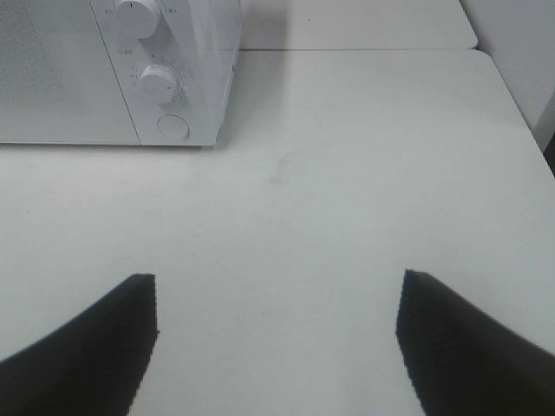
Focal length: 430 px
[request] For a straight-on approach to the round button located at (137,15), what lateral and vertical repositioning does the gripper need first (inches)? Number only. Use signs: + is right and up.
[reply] [-5, +3]
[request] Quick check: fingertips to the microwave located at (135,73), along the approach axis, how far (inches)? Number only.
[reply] 15
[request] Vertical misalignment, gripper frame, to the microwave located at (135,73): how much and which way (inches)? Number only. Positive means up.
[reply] +1
